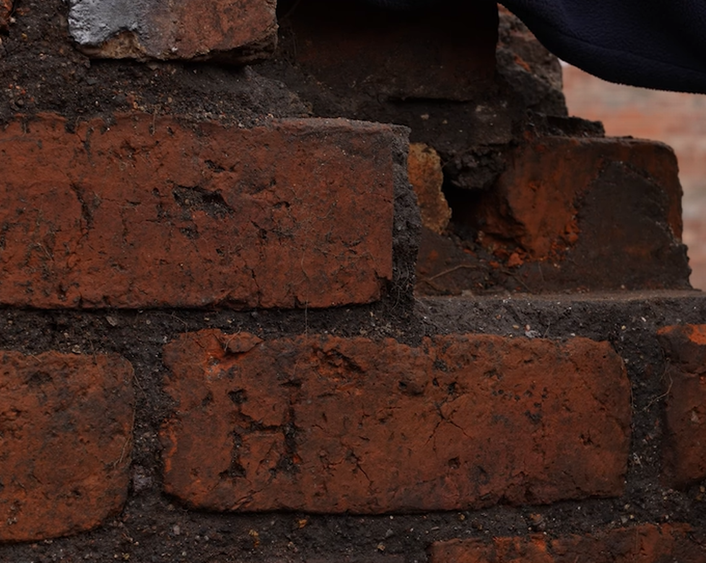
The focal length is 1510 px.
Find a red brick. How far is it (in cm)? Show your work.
Location: (392, 422)
Edges: (166, 422), (628, 422)
Span in the image = 628 - 166 = 462 px
Real span: about 22.2 cm
Depth = focal length * real span / span in the image = 1510 * 22.2 / 462 = 72.6 cm
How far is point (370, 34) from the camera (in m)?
0.823
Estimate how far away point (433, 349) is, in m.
0.733
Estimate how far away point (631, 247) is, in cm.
89.0
